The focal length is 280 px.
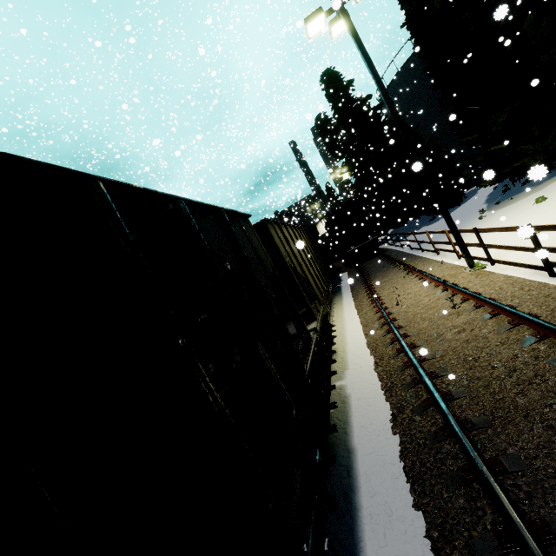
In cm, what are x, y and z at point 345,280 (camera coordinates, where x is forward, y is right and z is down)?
(2070, 501, 16)

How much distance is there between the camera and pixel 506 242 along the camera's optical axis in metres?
9.62

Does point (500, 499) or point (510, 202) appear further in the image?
point (510, 202)

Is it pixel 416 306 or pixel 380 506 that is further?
pixel 416 306

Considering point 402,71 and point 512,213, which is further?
point 402,71

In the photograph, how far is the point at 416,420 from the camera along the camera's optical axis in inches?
171

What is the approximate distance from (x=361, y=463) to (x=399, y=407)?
1288 mm

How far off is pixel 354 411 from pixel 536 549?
3.20 meters

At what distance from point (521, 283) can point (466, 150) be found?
69.4 feet

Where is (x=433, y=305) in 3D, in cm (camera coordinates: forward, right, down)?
(807, 453, 79)

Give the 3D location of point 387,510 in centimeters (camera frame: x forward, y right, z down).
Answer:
(326, 129, 272)

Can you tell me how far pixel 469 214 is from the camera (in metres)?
16.8

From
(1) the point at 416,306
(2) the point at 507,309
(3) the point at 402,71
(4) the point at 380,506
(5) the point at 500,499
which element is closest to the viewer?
(5) the point at 500,499

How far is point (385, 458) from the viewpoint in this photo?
4.00 meters

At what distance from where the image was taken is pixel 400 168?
985 inches

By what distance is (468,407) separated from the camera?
4.02 meters

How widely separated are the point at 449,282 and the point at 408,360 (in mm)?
3947

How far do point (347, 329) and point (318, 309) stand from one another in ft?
9.24

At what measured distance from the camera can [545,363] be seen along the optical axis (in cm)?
409

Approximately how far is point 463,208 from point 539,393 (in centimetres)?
1907

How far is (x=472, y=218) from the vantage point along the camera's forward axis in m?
15.6

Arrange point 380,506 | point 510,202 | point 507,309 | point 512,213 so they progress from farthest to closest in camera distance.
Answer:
point 510,202 → point 512,213 → point 507,309 → point 380,506

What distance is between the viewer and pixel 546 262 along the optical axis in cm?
646
